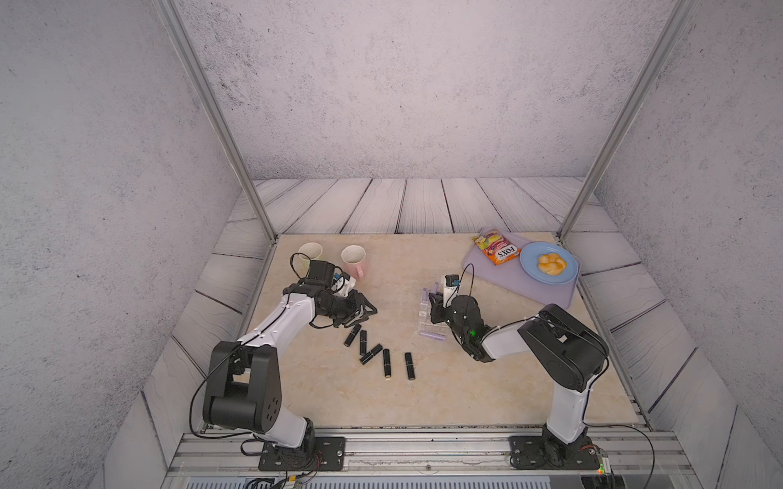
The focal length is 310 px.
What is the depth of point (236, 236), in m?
1.035
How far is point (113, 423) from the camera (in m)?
0.586
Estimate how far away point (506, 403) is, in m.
0.829
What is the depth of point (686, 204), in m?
0.733
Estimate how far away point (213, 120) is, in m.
0.886
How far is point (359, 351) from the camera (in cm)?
91.6
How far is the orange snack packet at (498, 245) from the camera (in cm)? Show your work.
Actual size ≈ 14.1 cm
Opposite edges: (486, 231), (510, 259)
Size in pixels = √((510 − 486)² + (259 − 231)²) = 37 px
Distance = focal length × actual size ÷ size in pixels = 310 × 14.1 ÷ 37 = 118.1 cm
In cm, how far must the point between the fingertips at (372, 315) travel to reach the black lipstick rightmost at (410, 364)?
17.8
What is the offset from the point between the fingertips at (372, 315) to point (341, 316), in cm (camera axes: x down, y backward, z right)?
-1.6, 9.0, -7.2
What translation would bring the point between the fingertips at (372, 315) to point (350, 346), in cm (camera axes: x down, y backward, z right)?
10.6, -6.7, -7.5
